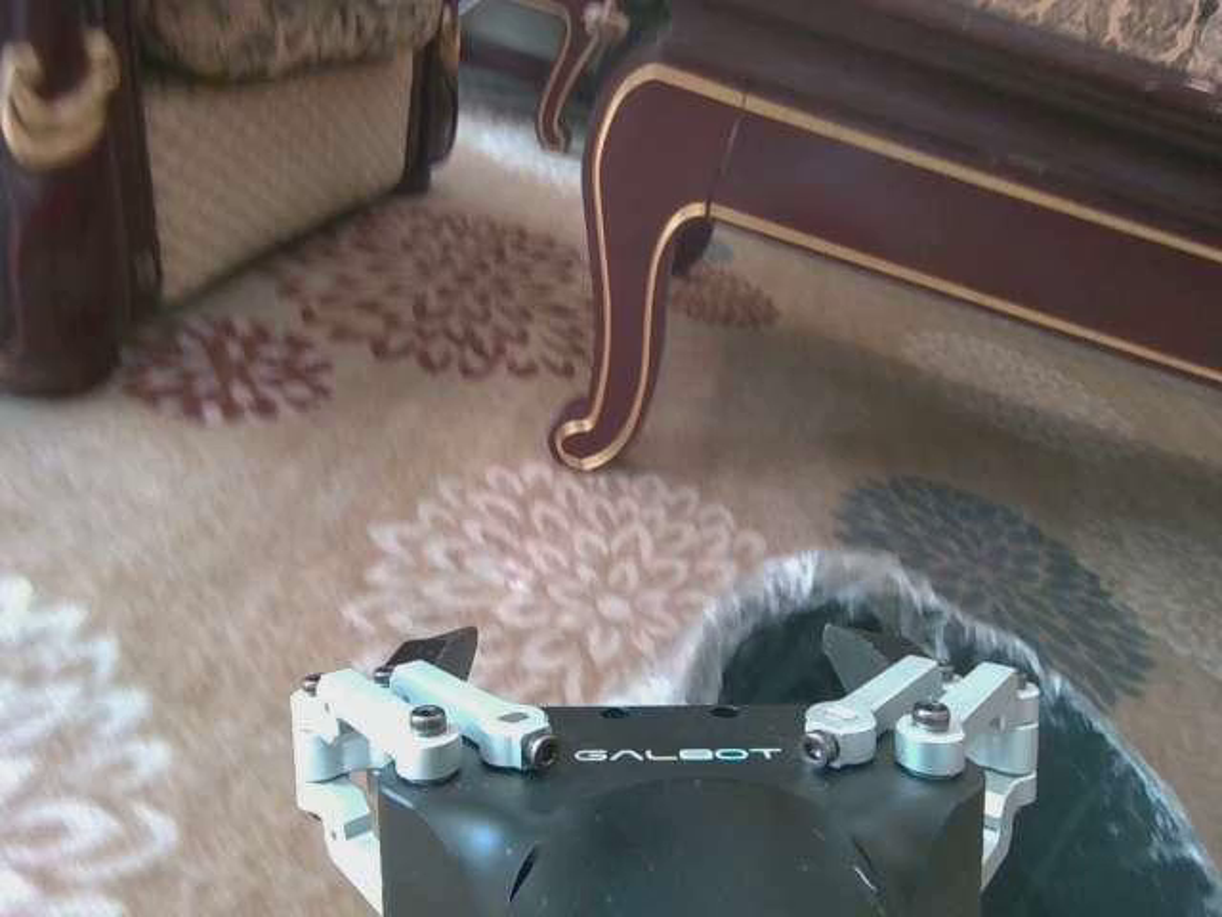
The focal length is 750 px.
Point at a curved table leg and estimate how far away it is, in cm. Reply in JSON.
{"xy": [642, 199], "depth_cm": 66.0}
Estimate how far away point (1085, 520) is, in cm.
105.6
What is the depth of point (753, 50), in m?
0.577
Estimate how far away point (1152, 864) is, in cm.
29.4
